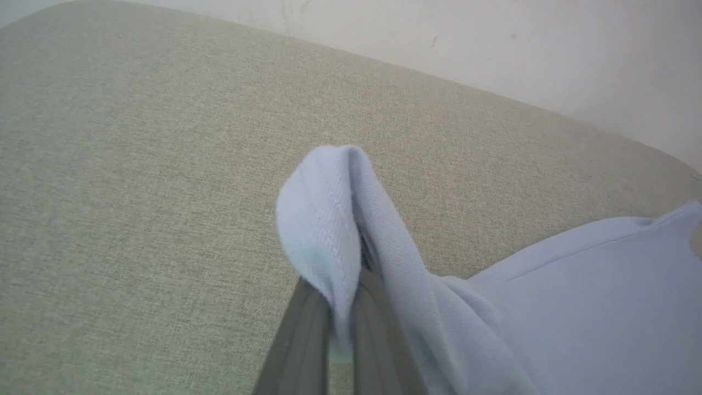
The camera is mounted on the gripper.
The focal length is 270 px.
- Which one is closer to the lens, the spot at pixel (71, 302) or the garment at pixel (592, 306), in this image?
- Going with the spot at pixel (71, 302).
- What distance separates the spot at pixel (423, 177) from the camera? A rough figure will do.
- 9in.
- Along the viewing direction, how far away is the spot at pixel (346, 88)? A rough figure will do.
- Its depth is about 12in.
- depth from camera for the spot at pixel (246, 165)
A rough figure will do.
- 8in.
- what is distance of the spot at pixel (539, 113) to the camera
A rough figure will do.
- 15in or so.
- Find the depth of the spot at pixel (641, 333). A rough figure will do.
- 7in or so.
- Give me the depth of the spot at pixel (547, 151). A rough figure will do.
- The depth is 12in.
